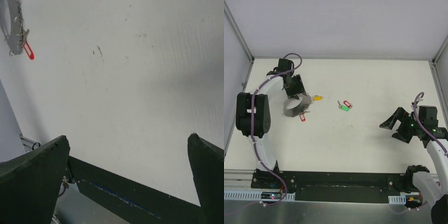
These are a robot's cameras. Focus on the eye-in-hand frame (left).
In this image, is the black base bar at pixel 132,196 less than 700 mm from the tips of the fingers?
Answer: yes
